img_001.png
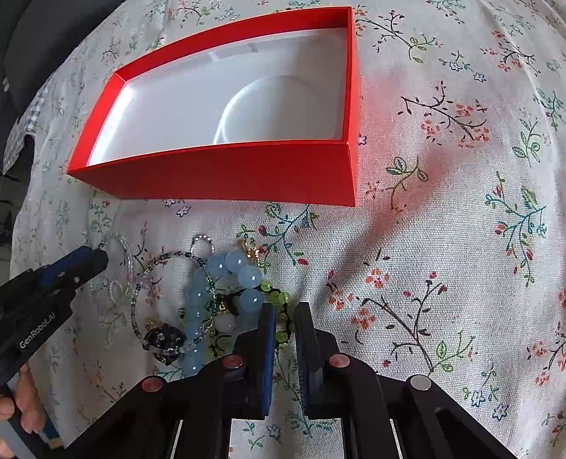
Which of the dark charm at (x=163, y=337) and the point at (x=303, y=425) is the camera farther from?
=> The dark charm at (x=163, y=337)
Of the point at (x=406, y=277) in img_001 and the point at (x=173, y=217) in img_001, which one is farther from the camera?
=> The point at (x=173, y=217) in img_001
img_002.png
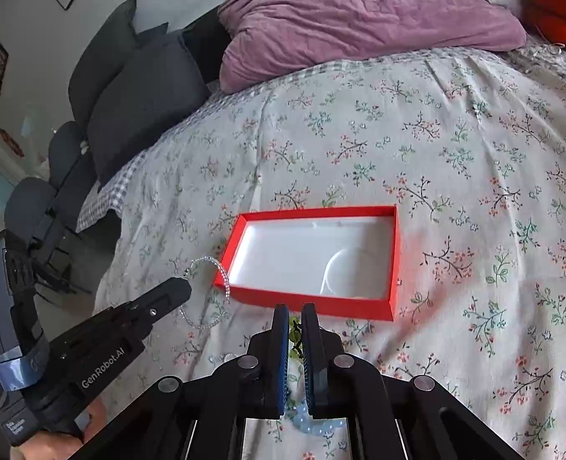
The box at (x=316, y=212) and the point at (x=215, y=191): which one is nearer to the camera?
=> The box at (x=316, y=212)
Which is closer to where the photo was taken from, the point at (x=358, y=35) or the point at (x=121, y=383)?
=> The point at (x=121, y=383)
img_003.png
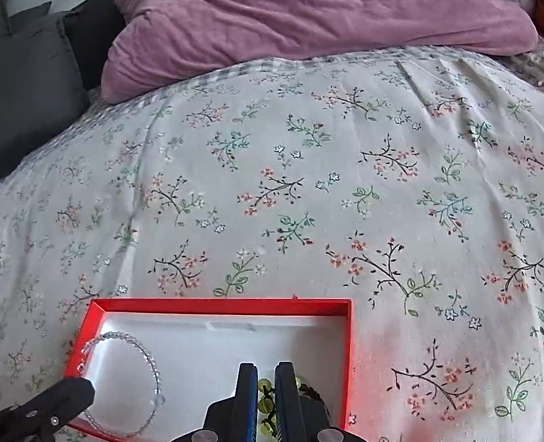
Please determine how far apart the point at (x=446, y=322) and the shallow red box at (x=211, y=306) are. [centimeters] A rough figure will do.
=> ~15 cm
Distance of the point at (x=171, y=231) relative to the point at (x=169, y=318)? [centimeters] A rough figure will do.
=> ~12 cm
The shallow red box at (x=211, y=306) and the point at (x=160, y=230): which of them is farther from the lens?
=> The point at (x=160, y=230)
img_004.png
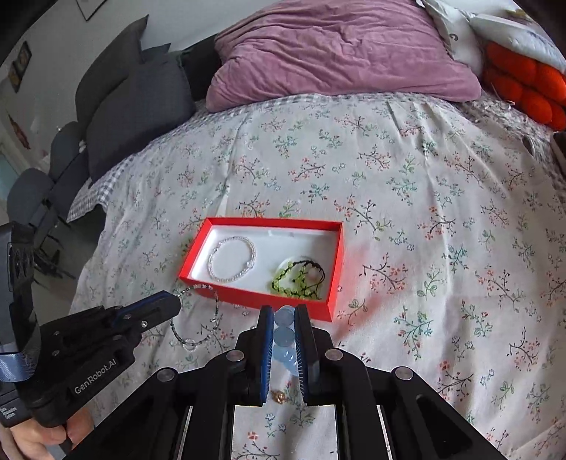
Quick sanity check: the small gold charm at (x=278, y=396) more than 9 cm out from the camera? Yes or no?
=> Yes
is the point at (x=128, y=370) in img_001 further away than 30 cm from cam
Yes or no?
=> No
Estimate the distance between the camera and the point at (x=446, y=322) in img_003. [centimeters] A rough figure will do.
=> ~19 cm
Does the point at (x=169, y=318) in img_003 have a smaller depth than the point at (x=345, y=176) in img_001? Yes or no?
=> No
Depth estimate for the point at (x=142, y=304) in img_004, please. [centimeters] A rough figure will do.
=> ~14 cm
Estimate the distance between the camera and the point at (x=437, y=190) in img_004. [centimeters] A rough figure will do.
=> ~28 cm
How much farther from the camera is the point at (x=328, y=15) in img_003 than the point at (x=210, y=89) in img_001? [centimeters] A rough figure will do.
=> 34 cm
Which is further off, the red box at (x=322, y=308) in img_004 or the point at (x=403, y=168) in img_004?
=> The point at (x=403, y=168) in img_004
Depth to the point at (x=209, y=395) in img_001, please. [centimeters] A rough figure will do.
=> ~6 cm
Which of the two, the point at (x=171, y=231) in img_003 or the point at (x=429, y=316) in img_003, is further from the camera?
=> The point at (x=171, y=231) in img_003
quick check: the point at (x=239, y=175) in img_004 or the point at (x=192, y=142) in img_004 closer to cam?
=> The point at (x=239, y=175) in img_004
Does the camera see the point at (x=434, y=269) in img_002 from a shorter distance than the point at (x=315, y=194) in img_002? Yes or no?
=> Yes
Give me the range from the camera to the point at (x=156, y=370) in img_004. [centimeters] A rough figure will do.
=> ~23 cm
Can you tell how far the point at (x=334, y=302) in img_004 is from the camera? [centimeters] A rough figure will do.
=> ~22 cm
